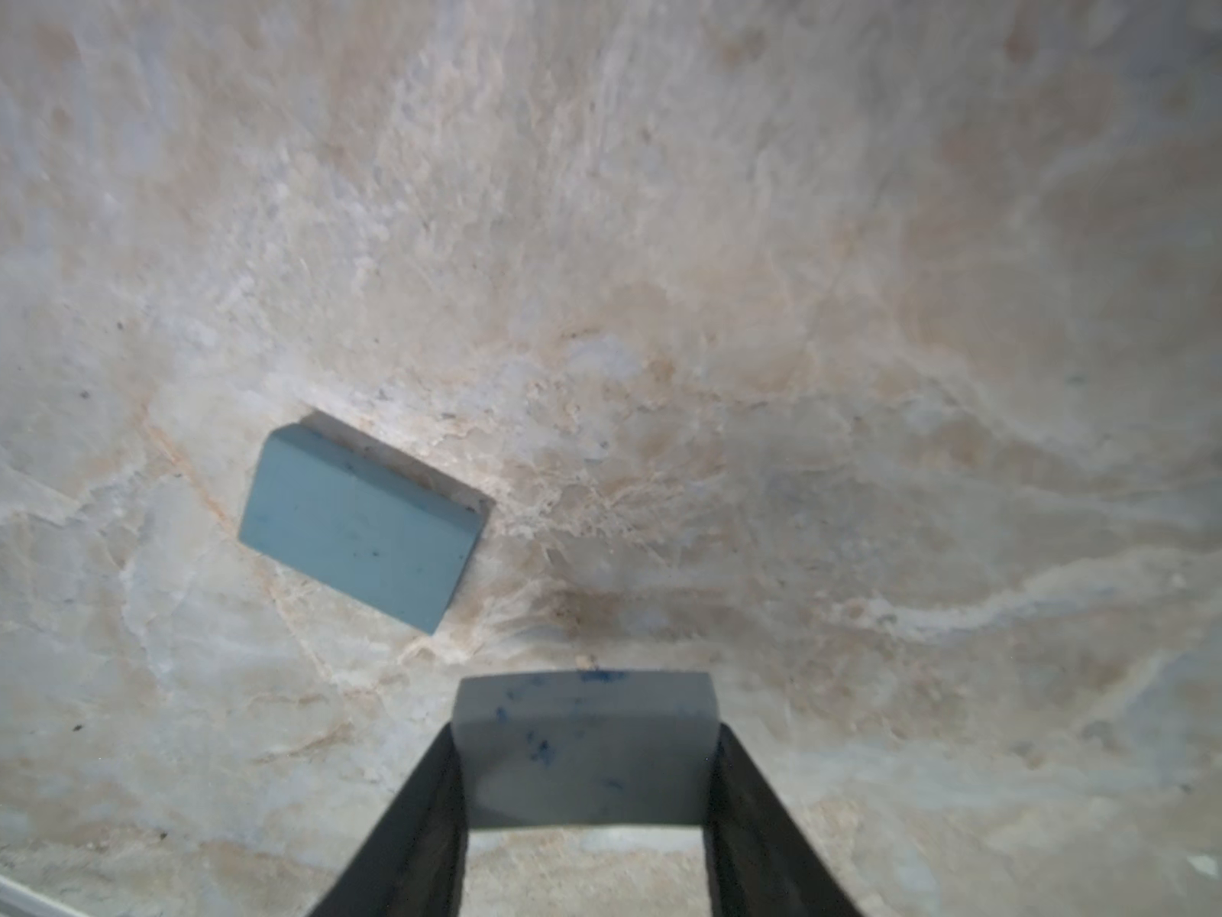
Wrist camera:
In this picture, the grey-white eraser at pixel (580, 715) is positioned, with respect to the plain blue eraser at pixel (363, 524), to the right.
The way the plain blue eraser at pixel (363, 524) must go, vertically in the frame, to land at the grey-white eraser at pixel (580, 715) is down.
